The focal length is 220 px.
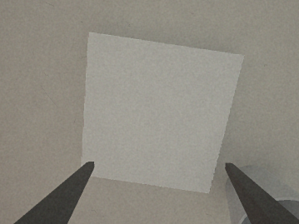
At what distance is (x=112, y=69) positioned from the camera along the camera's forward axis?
23.0 centimetres

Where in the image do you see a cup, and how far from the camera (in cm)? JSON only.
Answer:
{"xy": [279, 192], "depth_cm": 20.8}

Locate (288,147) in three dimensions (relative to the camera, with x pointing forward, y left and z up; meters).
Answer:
(0.270, -0.173, -0.045)

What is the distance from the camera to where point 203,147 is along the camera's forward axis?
25.0 centimetres

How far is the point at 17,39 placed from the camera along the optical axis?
0.820 feet

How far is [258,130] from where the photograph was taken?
0.871 ft

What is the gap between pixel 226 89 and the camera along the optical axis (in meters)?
0.230

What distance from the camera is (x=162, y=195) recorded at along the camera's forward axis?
0.982 ft

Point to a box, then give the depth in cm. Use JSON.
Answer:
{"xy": [156, 110], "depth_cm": 24.1}

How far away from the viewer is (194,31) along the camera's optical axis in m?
0.237

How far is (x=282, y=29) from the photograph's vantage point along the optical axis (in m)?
0.232

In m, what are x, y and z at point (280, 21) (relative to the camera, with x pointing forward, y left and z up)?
(0.230, -0.139, 0.096)
